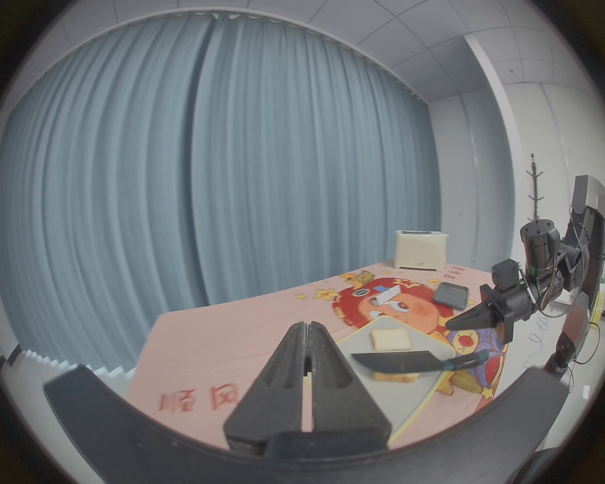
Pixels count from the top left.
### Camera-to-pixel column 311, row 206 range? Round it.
around 111 cm

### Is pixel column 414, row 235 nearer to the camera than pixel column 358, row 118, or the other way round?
pixel column 414, row 235

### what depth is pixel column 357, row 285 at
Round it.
around 55 cm

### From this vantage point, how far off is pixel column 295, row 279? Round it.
around 112 cm

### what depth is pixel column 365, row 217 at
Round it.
around 135 cm

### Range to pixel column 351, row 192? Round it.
around 126 cm

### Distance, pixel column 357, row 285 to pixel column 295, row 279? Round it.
around 63 cm

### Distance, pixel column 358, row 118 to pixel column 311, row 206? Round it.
around 96 cm

